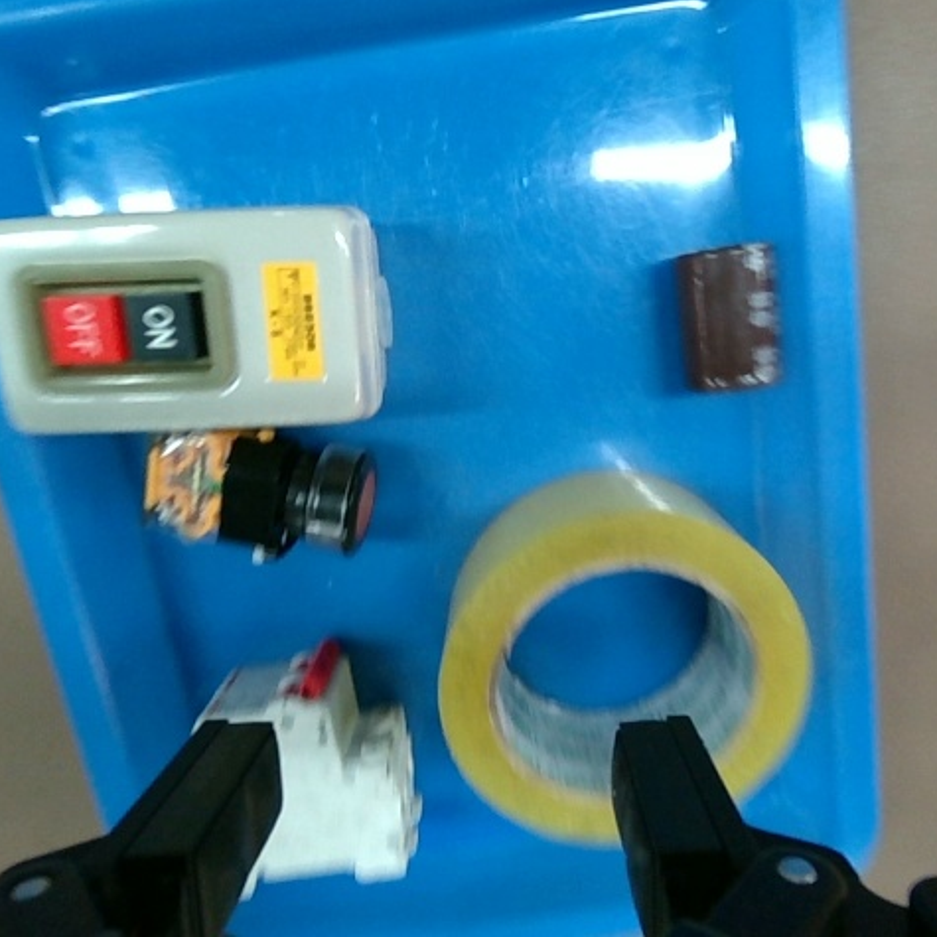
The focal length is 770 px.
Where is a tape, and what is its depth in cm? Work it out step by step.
Pixel: (535, 754)
Endpoints: (441, 712), (787, 590)
Size in pixels = sqrt((787 - 441)^2 + (712 - 590)^2) = 367 px
Actual size: about 11.1 cm
Depth = focal length * actual size / size in pixels = 770 * 11.1 / 367 = 23.3 cm
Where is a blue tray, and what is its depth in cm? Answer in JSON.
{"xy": [535, 143], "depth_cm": 23.8}
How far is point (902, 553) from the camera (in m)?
0.27
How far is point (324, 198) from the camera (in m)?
0.24
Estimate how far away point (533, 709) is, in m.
0.27
